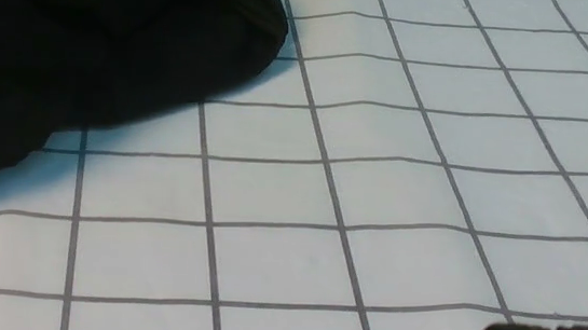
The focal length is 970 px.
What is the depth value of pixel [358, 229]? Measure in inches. 14.4 in.
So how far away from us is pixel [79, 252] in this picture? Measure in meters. 0.333 m.
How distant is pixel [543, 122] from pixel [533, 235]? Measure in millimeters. 84 mm.
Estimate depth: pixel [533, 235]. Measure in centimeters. 37.6 cm.
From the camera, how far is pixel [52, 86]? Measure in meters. 0.360 m.
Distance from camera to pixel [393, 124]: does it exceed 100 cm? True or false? False.
